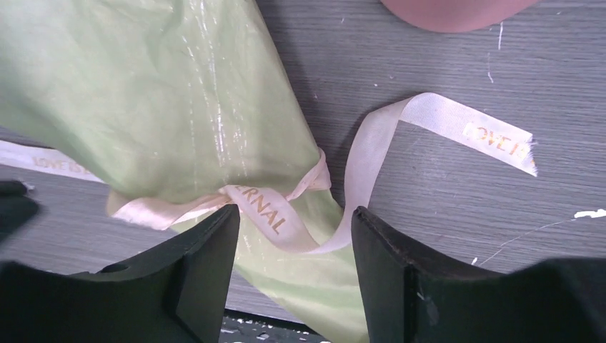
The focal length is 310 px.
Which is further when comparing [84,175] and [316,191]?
[84,175]

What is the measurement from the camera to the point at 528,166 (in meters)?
0.23

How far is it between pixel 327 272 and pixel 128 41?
0.20 m

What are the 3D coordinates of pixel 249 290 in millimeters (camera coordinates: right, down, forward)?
(-48, 112, 300)

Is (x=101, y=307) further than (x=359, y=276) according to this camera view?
No

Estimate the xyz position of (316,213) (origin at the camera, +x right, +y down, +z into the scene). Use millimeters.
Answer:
(12, 26, 211)

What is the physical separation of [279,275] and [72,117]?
18.3 centimetres

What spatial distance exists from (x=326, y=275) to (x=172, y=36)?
19.0cm

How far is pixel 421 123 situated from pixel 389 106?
31 millimetres

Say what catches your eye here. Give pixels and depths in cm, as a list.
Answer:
- beige ribbon (372, 154): 21.4 cm

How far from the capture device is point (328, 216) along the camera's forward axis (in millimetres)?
210

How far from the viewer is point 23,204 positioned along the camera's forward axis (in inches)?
6.58

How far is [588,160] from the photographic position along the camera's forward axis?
0.713 feet

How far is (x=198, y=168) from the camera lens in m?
0.22

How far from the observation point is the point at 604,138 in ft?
0.69

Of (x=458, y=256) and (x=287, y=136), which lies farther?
(x=458, y=256)

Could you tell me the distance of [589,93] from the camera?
20.5 centimetres

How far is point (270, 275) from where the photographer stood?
0.776 ft
